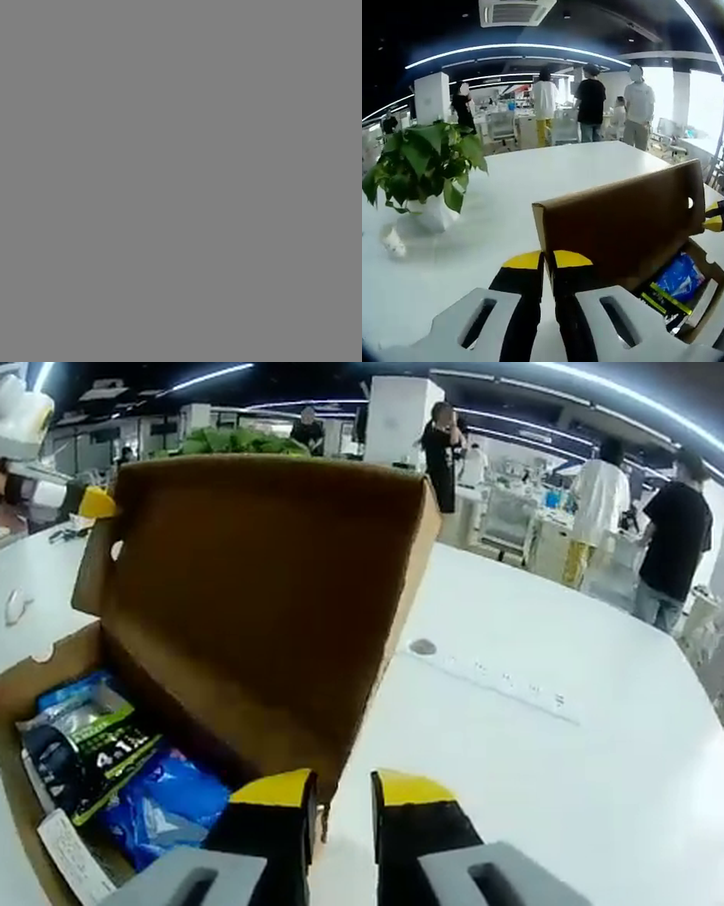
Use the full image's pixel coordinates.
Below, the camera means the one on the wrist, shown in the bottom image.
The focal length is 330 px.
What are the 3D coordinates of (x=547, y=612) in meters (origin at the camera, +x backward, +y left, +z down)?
(-0.627, -0.404, -0.044)

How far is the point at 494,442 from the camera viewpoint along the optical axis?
4922mm

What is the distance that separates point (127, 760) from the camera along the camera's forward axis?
18.5cm

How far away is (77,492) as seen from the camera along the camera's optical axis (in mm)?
182

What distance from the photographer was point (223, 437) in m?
0.44

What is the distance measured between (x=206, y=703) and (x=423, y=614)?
412 millimetres

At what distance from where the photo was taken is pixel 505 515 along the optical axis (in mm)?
2643

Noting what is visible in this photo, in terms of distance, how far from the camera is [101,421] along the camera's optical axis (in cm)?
357.2

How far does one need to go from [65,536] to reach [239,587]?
117.7cm

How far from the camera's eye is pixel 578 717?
355 mm

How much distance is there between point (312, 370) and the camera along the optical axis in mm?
4020

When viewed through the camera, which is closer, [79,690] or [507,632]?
[79,690]

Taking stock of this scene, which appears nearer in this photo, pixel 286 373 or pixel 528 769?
pixel 528 769

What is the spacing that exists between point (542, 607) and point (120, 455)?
6.91 m

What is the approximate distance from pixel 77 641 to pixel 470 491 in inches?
137.97

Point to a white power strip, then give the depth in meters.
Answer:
[500, 684], 0.401 meters

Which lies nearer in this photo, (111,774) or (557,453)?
(111,774)

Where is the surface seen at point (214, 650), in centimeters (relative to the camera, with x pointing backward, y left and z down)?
(-19.6, 9.6, 1.1)

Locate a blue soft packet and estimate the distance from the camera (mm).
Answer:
(161, 804), 153 mm

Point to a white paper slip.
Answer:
[76, 858]
